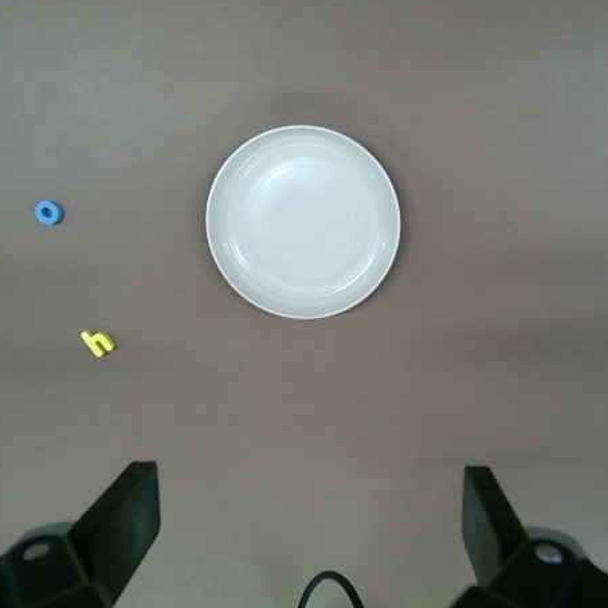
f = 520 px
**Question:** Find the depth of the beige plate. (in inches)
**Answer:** 21.6

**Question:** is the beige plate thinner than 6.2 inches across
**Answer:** nope

